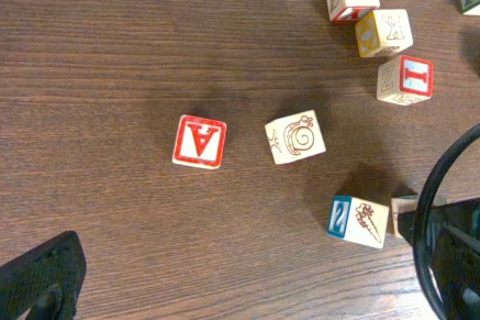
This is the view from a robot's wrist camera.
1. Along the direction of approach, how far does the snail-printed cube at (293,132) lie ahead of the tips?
~5.7 in.
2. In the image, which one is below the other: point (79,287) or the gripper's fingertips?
Point (79,287).
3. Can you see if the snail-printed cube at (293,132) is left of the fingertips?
No.
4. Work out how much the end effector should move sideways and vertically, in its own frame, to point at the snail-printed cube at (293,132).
0.9 in to the right / 1.6 in down.
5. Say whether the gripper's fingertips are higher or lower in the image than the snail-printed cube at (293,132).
Lower.
